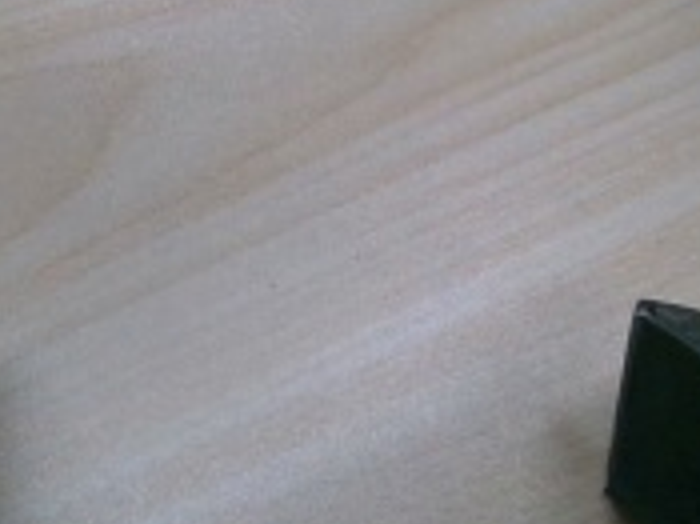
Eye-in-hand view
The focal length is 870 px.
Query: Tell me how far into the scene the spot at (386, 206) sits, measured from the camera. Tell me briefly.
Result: 0.121 metres, roughly.
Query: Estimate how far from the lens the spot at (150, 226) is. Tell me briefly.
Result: I'd estimate 0.114 metres.
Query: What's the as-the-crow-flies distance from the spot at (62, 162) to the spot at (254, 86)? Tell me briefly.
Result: Approximately 0.030 metres.
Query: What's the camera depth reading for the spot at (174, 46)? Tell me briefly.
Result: It's 0.129 metres away.
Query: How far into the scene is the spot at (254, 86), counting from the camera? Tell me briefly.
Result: The spot at (254, 86) sits about 0.128 metres away.
